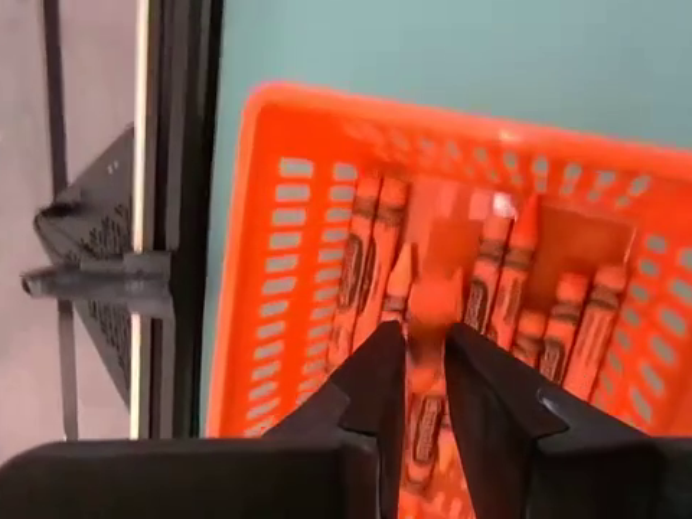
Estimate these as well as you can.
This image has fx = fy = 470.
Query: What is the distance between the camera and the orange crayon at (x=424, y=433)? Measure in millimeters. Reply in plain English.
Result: The distance between the lens and the orange crayon at (x=424, y=433) is 150 millimeters.
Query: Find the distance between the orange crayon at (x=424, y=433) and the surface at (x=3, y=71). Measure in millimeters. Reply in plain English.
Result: The segment joining the orange crayon at (x=424, y=433) and the surface at (x=3, y=71) has a length of 1737 millimeters.
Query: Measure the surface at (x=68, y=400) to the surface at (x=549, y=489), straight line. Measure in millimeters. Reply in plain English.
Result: The estimated distance from the surface at (x=549, y=489) to the surface at (x=68, y=400) is 1857 millimeters.
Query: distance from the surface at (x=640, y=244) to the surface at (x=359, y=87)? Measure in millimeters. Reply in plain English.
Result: The distance of the surface at (x=640, y=244) from the surface at (x=359, y=87) is about 101 millimeters.
